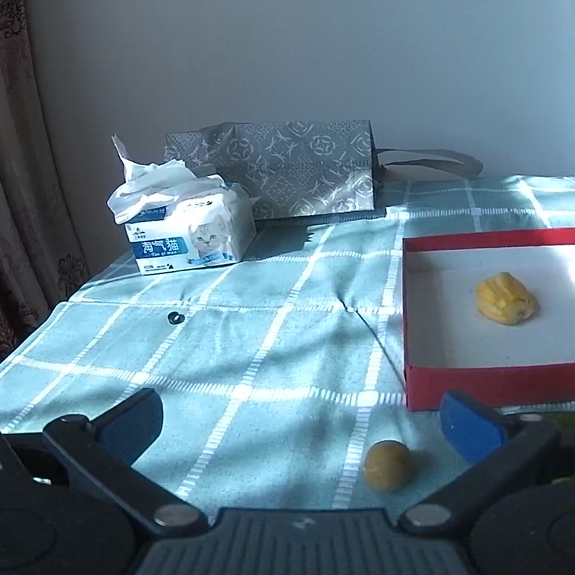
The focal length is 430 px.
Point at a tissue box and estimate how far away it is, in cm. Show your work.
Position in the image: (196, 232)
Opposite edges: (182, 200), (202, 267)
Apparent size = sqrt((202 - 182)**2 + (267 - 200)**2) = 70 px
Actual size ~ 7.9 cm
Distance = focal length * actual size / apparent size = 430 * 7.9 / 70 = 48.5 cm
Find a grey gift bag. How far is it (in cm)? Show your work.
Position in the image: (299, 167)
Opposite edges: (274, 123), (276, 218)
Apparent size = sqrt((276 - 274)**2 + (218 - 123)**2) = 95 px
Actual size ~ 12.4 cm
Distance = focal length * actual size / apparent size = 430 * 12.4 / 95 = 56.1 cm
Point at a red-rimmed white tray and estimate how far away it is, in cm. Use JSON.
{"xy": [568, 352], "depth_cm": 25.4}
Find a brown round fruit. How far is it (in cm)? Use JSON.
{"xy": [389, 466], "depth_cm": 18.8}
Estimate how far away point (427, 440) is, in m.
0.221
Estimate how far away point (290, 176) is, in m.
0.542
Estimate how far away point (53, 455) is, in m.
0.080
